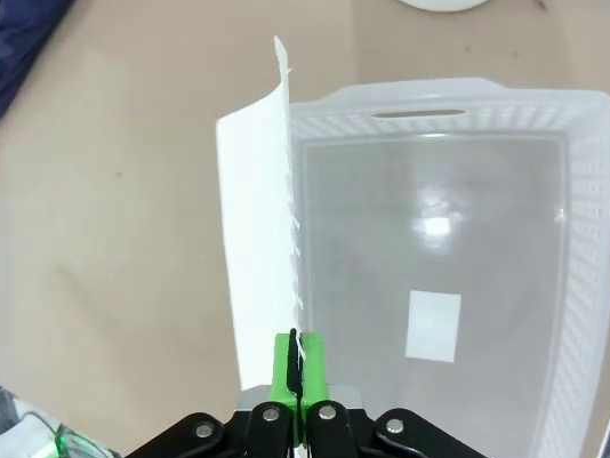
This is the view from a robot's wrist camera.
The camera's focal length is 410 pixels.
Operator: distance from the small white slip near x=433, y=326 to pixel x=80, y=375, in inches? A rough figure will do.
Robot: 17in.
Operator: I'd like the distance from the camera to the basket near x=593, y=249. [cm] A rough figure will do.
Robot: 19cm.
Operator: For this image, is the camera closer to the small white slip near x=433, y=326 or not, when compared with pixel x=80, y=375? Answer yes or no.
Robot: Yes.
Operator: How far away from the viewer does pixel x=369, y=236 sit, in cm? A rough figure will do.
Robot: 29cm.
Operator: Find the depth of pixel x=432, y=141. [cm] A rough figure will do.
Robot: 26cm.
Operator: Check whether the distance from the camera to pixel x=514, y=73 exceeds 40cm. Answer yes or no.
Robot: No.
